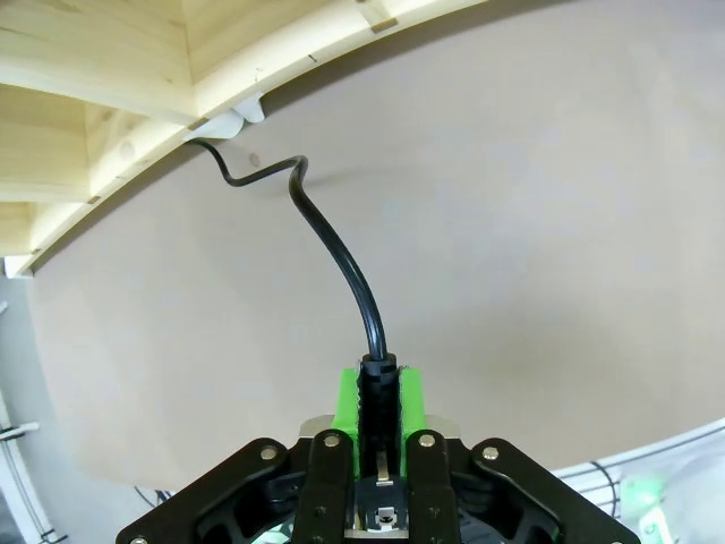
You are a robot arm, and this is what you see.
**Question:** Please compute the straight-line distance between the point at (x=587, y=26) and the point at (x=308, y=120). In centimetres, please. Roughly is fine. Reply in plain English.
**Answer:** They're about 28 cm apart.

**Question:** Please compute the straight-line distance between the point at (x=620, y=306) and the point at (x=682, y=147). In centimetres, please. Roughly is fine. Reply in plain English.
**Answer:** They're about 15 cm apart.

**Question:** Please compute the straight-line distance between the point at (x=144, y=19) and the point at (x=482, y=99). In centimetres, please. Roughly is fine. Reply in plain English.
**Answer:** They're about 32 cm apart.

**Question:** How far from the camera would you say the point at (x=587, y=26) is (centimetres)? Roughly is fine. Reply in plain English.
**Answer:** Its depth is about 27 cm.

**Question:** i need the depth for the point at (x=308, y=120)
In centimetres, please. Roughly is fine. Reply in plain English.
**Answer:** Its depth is about 37 cm.

